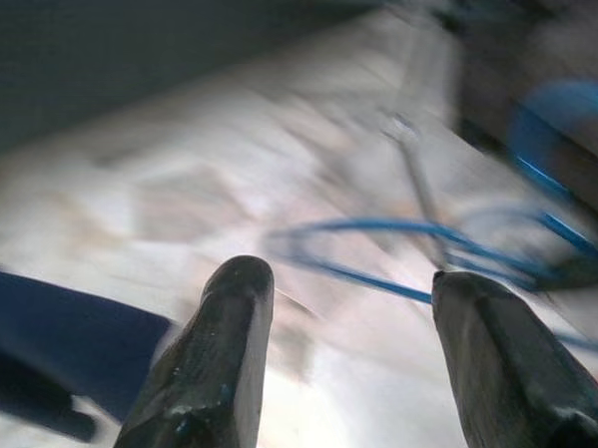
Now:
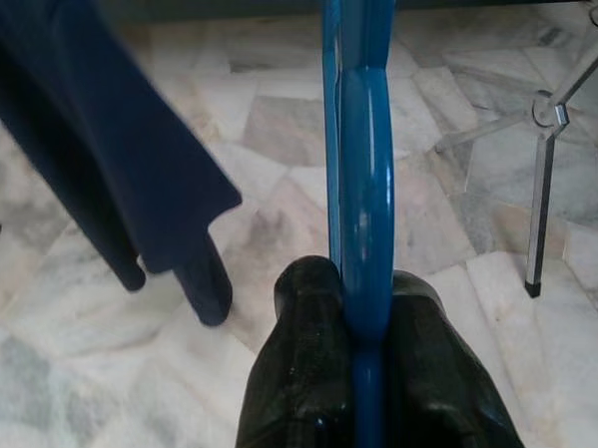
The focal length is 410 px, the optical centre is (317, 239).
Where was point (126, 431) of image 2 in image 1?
out of view
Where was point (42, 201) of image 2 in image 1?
out of view
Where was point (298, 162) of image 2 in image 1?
[198, 234]
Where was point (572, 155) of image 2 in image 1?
[429, 139]
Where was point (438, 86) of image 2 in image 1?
[298, 117]
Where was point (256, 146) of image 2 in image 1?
[152, 234]
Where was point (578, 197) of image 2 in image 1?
[447, 173]
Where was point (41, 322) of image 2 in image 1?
out of view
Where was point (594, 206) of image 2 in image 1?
[462, 176]
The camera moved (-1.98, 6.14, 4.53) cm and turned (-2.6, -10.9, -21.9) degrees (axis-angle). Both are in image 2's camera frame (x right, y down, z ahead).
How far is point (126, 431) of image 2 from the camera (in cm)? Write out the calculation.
Match in image 1: out of view, so can't triangulate
Depth by eye: about 68.7 cm
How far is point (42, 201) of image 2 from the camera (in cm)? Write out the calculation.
Match in image 1: out of view, so can't triangulate
Depth by eye: about 94.1 cm
